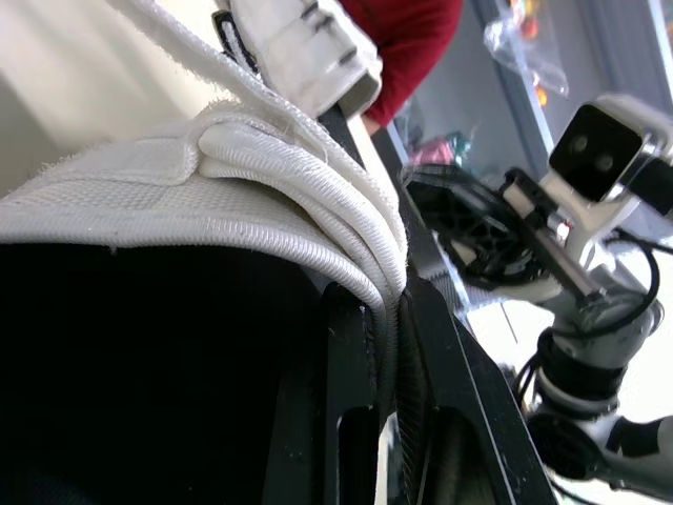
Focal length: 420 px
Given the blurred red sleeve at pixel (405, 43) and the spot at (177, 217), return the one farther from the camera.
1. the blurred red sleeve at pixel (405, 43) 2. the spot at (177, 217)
1.

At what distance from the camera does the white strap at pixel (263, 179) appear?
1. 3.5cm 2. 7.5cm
2.

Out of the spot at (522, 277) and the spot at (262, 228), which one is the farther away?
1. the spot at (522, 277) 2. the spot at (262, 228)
1.

